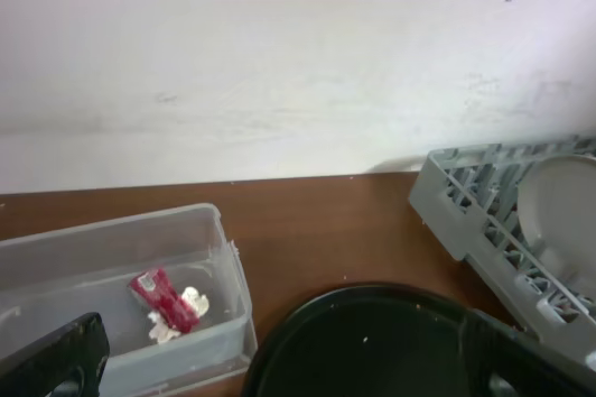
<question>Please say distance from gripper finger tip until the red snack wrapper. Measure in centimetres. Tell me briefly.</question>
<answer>42 centimetres in a straight line.</answer>
